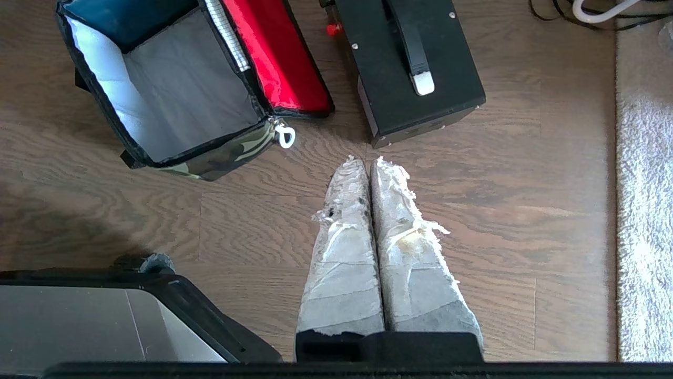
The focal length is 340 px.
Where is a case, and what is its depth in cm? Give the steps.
Pixel: (421, 106)
Edge pixels: (357, 73), (467, 44)
Size in pixels = sqrt((467 - 357)^2 + (73 - 44)^2) = 114 px
Actual size: about 16.1 cm
Depth = focal length * actual size / size in pixels = 340 * 16.1 / 114 = 48.0 cm
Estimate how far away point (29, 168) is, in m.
0.628
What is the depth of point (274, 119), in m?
0.489
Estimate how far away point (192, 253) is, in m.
0.615
